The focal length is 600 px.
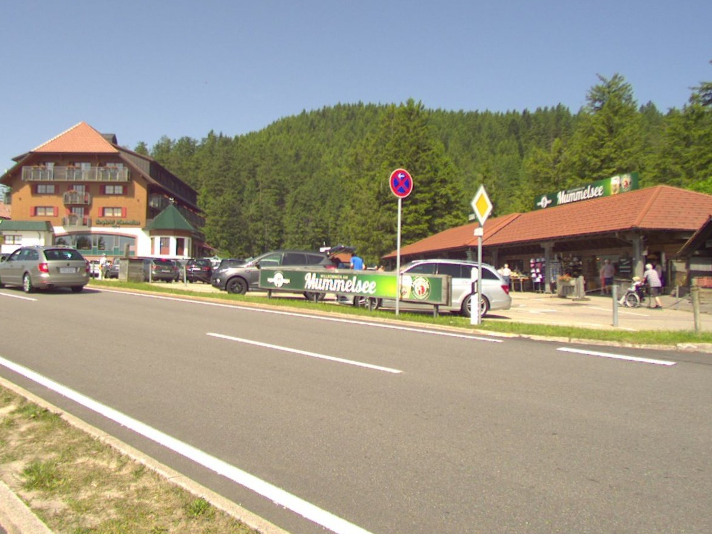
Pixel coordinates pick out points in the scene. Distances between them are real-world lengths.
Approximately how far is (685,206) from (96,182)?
2551 inches

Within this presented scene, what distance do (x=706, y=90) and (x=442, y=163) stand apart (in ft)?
85.2

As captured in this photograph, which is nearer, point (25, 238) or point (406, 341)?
point (406, 341)

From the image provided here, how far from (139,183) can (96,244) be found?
9629mm

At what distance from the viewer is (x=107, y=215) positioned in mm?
75270

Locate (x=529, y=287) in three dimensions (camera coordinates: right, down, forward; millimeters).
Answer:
(11196, 1218, 41695)

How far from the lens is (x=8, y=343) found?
8510 mm

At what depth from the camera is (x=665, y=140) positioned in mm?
82316

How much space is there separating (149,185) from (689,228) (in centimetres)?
6192

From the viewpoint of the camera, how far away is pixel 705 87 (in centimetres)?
6080

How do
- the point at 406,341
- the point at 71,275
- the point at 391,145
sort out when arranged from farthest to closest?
the point at 391,145 > the point at 71,275 > the point at 406,341

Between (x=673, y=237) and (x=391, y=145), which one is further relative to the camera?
(x=391, y=145)

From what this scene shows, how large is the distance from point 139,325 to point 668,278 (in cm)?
2626

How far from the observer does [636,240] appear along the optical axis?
28.3m

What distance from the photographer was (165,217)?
246 ft

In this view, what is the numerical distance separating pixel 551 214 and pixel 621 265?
22.7ft

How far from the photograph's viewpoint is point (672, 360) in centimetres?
880

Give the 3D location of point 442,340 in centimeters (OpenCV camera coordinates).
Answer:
(137, 115, 1020)

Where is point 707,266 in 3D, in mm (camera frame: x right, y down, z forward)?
(15173, -97, 28834)

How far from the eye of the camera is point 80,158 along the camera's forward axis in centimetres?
7462

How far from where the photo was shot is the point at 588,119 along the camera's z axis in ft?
221

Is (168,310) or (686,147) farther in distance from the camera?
(686,147)

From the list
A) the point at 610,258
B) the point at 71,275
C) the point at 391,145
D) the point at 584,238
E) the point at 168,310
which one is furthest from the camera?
the point at 391,145
